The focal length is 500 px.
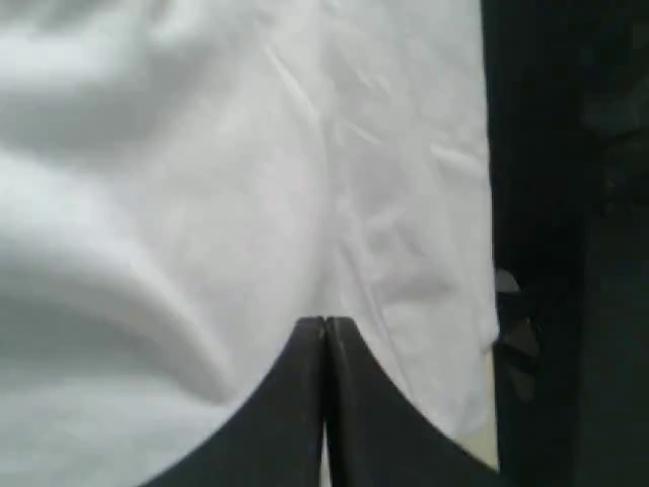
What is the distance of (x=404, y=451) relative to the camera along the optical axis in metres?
0.065

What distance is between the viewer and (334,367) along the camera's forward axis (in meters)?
0.093

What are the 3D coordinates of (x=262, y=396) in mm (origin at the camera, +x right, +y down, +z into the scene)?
(-10, 28, 82)

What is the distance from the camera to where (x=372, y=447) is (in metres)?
0.066

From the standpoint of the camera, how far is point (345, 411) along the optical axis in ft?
0.252

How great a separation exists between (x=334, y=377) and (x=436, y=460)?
1.33 inches

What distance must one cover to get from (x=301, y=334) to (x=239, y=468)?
0.044 m

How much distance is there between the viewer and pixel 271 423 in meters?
0.073

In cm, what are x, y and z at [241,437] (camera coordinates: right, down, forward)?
(-1.1, 3.0, 6.9)

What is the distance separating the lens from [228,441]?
6.8cm

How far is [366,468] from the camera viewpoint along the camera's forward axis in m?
0.060

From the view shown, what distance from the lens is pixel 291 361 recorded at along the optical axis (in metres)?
0.093

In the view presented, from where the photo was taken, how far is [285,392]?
3.25 inches

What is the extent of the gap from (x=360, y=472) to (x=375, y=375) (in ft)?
0.095

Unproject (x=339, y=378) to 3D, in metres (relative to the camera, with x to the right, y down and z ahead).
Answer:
(0.003, 0.028, 0.088)
